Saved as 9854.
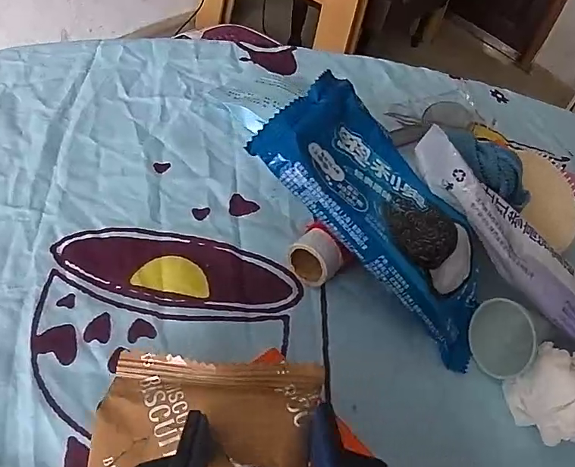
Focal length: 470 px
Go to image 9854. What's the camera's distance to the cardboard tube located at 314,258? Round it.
roughly 0.20 m

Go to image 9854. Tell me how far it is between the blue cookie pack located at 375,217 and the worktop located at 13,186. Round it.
roughly 0.17 m

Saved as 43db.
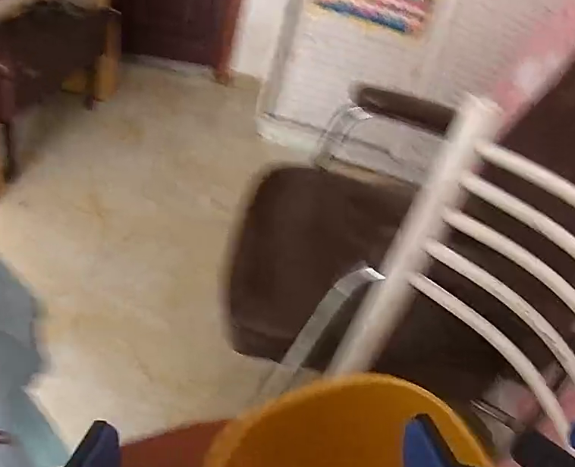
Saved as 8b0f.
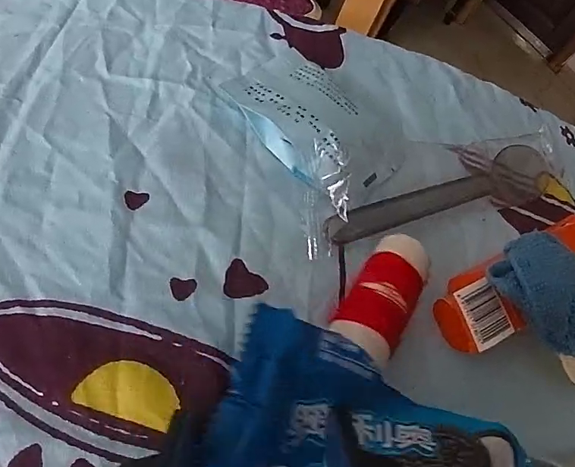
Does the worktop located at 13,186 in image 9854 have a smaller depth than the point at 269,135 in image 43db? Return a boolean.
true

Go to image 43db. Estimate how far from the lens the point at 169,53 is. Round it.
roughly 2.54 m

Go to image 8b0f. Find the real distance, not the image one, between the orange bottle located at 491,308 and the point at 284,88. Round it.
roughly 0.12 m

